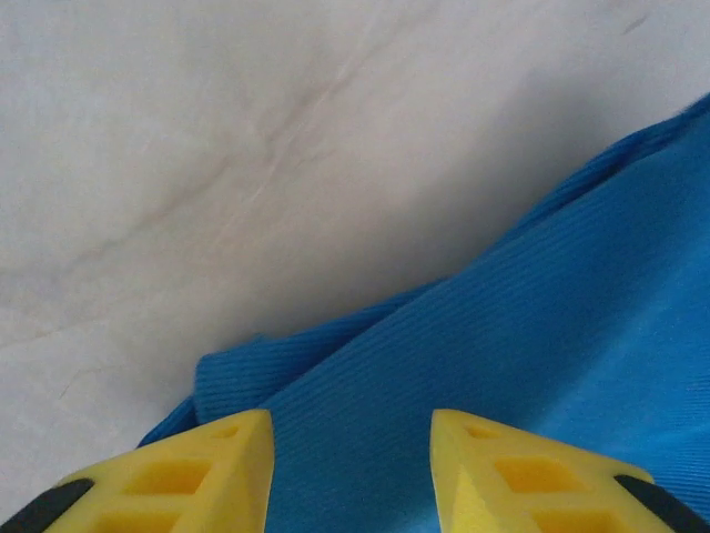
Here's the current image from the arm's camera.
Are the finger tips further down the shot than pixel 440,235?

yes

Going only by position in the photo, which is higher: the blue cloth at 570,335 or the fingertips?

the blue cloth at 570,335

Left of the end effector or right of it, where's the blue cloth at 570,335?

right

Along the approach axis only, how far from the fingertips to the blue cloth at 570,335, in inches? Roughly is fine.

1 in

